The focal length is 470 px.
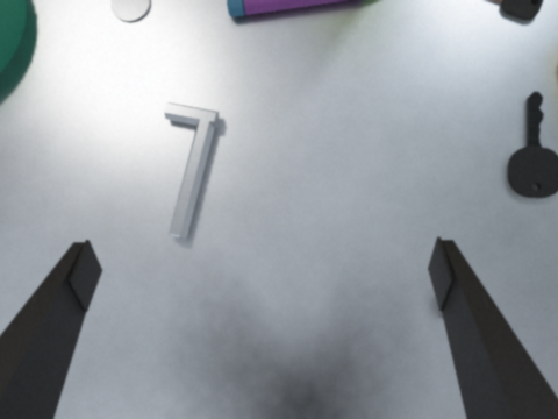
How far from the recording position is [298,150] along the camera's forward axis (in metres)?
0.243

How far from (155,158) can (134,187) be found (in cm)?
1.9

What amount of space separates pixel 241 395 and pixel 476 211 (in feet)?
0.478

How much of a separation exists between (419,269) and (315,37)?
134 mm

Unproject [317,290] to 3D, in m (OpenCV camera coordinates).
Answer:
(0.019, 0.040, 0.230)

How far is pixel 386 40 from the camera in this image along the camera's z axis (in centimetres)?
25.0

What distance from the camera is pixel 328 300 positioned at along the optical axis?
9.01 inches

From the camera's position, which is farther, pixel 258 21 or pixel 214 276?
pixel 258 21

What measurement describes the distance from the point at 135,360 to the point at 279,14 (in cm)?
19.6

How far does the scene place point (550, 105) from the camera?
23.9 centimetres

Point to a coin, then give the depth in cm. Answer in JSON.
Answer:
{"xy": [130, 9], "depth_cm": 26.0}

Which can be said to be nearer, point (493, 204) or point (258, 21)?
point (493, 204)

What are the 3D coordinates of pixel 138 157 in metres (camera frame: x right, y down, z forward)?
(-0.074, -0.027, 0.247)

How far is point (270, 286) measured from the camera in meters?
0.232

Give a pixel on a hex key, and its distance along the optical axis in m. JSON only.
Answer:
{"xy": [193, 163], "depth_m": 0.236}

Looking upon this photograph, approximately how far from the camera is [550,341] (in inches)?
8.63

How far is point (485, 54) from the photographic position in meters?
0.246

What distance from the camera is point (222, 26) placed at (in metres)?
0.258
